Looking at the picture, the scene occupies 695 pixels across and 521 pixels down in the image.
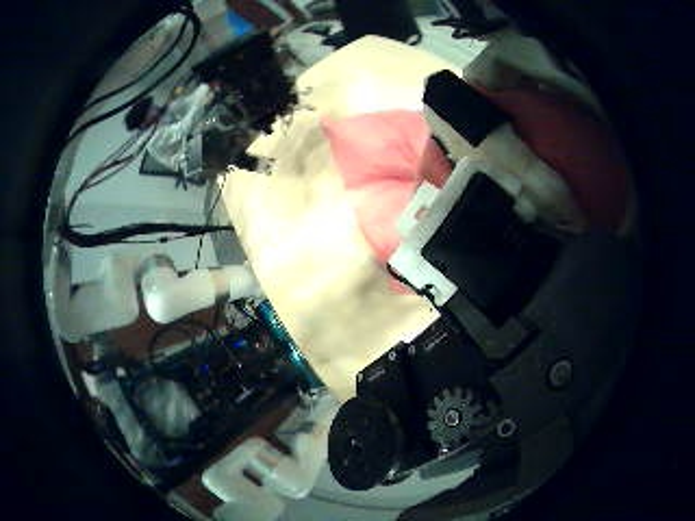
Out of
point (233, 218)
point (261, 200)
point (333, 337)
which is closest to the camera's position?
point (333, 337)

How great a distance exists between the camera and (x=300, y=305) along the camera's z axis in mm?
360

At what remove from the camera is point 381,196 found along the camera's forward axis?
26.4 cm

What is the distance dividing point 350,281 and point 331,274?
0.140 feet

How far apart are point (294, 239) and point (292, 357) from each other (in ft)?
1.19

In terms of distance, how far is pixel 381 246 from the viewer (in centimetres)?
27.1

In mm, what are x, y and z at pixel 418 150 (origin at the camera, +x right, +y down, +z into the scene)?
(125, -174, 226)

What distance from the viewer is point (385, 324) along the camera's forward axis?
0.947ft

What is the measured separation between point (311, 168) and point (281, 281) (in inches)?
10.61

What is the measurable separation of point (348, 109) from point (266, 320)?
2.034 feet

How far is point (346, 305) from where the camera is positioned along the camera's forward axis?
1.040 feet

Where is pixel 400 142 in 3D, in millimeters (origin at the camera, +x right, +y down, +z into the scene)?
(98, -192, 232)

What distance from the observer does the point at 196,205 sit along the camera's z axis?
158.7 cm

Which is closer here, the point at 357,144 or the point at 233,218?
the point at 357,144

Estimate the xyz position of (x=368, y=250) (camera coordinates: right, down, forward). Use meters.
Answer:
(0.047, -0.010, 0.294)

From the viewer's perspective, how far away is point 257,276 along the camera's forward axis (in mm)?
412

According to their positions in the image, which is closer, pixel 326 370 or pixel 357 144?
pixel 357 144

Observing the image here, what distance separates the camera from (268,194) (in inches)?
15.00

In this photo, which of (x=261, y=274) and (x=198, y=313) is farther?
(x=198, y=313)

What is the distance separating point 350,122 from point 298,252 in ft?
0.95

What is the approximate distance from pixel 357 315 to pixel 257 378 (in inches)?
19.45

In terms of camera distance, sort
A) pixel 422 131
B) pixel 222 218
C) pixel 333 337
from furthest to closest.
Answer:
pixel 222 218 → pixel 333 337 → pixel 422 131

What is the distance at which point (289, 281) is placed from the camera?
0.37m
